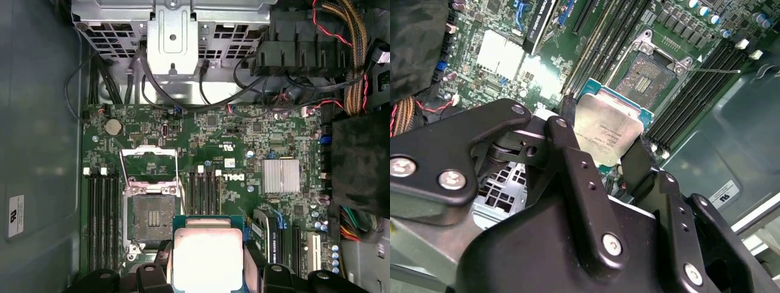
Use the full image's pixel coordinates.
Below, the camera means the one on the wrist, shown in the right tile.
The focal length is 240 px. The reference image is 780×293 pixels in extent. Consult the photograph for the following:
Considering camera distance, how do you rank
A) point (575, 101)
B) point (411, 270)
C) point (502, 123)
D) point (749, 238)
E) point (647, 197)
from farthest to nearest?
point (749, 238) → point (411, 270) → point (575, 101) → point (647, 197) → point (502, 123)

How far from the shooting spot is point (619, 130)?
0.493 ft

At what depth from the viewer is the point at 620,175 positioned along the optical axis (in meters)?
0.362

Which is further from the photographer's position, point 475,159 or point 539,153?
point 539,153

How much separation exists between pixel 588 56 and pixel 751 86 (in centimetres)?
18.2

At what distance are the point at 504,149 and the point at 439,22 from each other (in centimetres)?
19.7

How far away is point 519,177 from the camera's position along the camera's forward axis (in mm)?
363

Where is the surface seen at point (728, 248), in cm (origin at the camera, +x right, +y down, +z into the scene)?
(5.7, 4.1, 9.4)

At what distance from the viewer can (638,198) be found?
0.427ft

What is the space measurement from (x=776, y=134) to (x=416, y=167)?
256mm

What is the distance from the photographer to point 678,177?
300 mm

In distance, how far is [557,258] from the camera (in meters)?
0.061

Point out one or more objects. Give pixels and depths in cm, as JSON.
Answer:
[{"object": "cpu", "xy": [606, 136], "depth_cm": 15.2}]

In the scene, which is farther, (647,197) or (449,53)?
(449,53)

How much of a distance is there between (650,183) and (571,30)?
20.1 cm

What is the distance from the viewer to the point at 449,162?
0.067 metres

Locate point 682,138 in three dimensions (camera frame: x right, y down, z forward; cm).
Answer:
(13.1, -0.8, 32.1)

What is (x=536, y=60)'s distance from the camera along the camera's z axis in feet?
0.908
